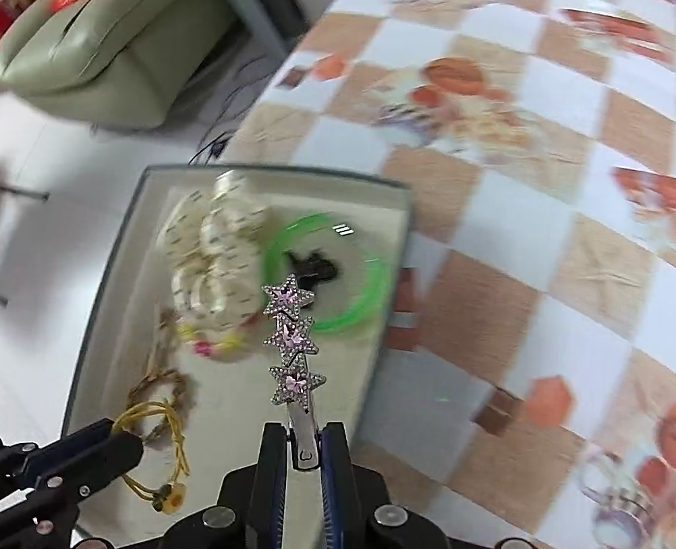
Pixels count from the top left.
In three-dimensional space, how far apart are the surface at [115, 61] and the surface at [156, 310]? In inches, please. about 30.5 inches
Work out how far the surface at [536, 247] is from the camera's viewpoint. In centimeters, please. about 24.5 centimeters
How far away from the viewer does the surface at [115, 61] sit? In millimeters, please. about 752 millimeters
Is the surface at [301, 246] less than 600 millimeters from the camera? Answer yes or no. yes
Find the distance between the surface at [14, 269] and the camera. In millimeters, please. about 1290 millimeters
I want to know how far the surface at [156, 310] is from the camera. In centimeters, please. about 29.7 centimeters
